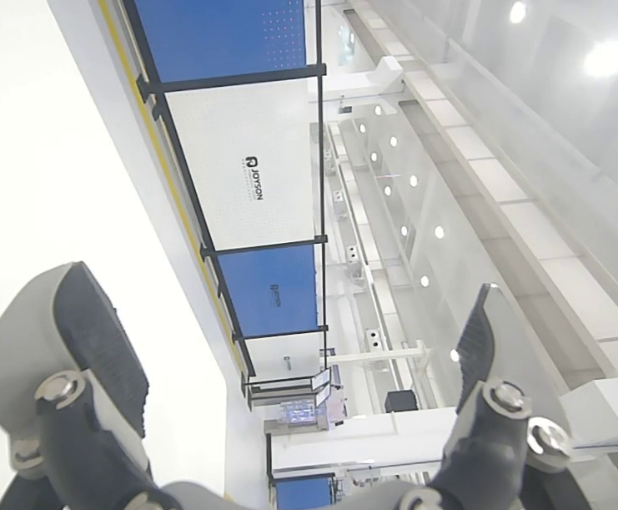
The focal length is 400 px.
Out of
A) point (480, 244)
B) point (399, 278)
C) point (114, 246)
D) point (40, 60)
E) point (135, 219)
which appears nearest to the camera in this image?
point (40, 60)

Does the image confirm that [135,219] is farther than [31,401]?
Yes

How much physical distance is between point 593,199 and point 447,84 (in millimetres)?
2515

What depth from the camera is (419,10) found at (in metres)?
5.251

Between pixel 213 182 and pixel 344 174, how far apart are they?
13.035 feet

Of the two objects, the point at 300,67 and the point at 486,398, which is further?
the point at 300,67

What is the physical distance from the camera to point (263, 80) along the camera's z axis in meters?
2.219

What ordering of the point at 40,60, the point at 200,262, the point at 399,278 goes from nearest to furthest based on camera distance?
the point at 40,60
the point at 200,262
the point at 399,278

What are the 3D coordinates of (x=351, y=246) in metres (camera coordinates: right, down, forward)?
(0.647, -0.120, 5.848)

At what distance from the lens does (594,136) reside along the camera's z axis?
3.135 meters

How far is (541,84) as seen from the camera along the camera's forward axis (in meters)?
3.547

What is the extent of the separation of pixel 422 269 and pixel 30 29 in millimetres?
5630

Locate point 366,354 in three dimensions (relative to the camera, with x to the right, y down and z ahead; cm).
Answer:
(76.2, 133.1, 506.7)

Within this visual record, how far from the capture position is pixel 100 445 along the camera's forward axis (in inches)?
2.74

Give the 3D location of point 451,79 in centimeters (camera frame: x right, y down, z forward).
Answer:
(178.2, -219.6, 489.7)

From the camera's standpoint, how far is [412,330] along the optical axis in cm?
548.9

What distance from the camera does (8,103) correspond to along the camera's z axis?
29.0cm

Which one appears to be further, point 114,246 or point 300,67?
point 300,67

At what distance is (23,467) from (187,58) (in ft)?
7.869

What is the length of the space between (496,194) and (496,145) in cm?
62.3

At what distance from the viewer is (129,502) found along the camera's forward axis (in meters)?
0.062

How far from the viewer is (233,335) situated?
12.973 ft

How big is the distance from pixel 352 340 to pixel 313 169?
312.8cm
